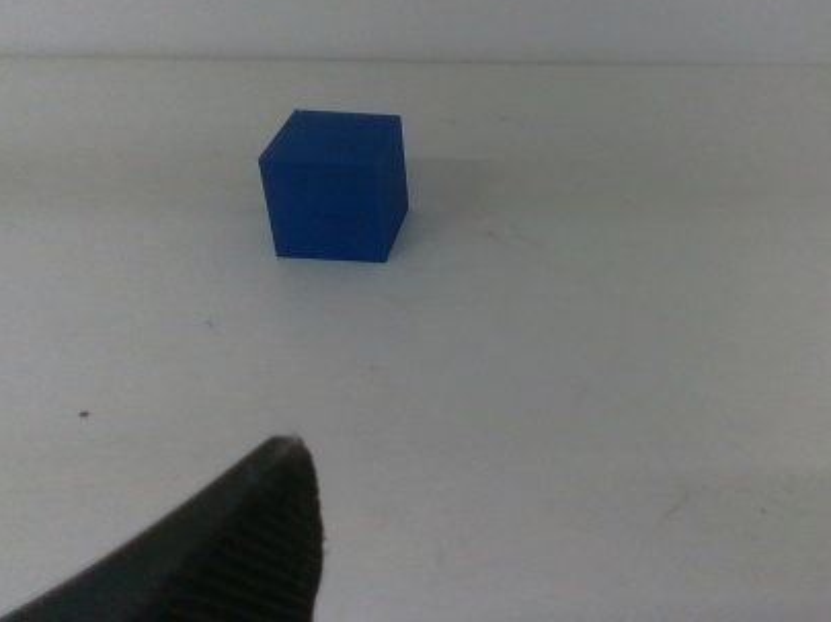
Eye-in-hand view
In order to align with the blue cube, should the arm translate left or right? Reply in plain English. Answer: To reach the blue cube, the hand has to go left.
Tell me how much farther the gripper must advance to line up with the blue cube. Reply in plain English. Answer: The forward offset of the blue cube from the gripper's fingertips along the gripper's pointing direction is 29.2 centimeters.
